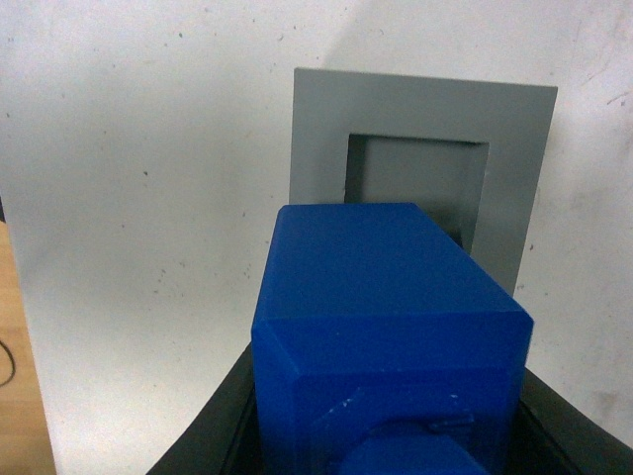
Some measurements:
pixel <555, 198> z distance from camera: 224 millimetres.
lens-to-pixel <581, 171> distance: 219 millimetres.
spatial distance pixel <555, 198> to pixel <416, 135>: 134 millimetres.
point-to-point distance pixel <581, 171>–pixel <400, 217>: 165 millimetres.
